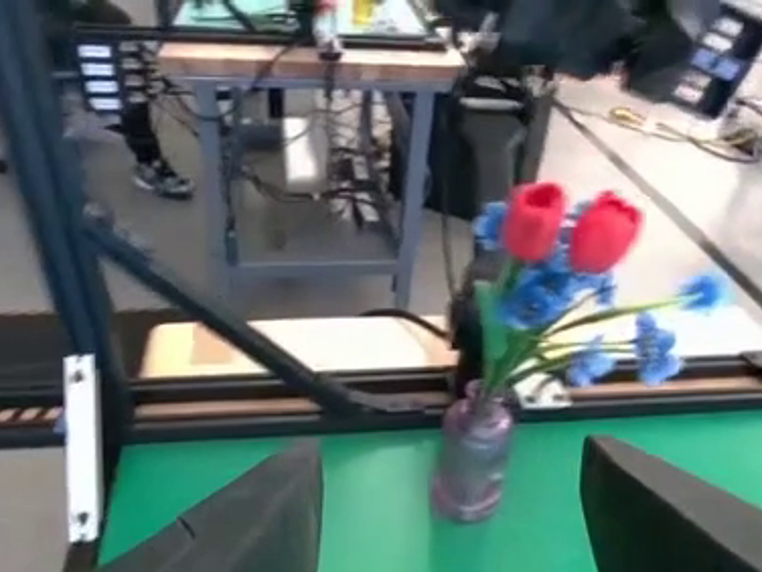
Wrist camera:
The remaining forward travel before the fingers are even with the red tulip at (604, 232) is 24.3 cm.
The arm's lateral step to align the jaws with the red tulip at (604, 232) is 10.2 cm right.
